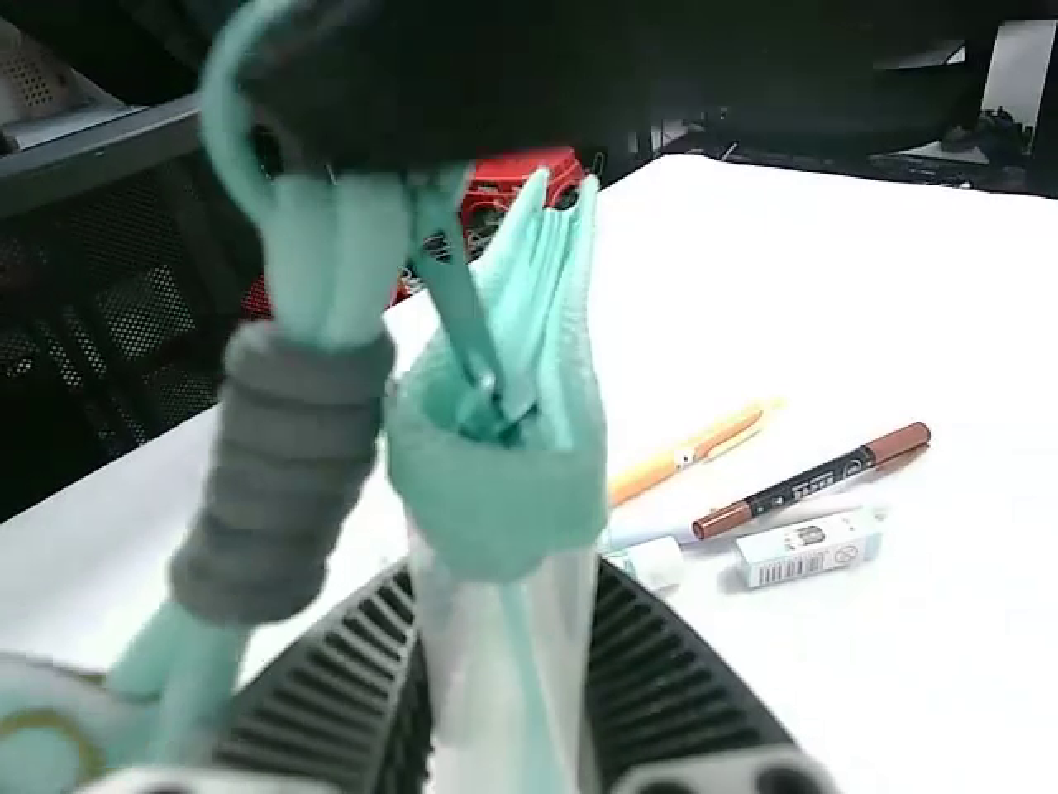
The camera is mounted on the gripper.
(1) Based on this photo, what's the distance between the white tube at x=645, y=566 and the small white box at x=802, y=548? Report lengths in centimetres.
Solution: ~6.3 cm
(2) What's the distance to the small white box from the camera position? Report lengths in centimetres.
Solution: ~30.2 cm
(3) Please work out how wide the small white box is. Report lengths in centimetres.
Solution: ~2.1 cm
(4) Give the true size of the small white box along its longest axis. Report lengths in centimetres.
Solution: ~5.9 cm
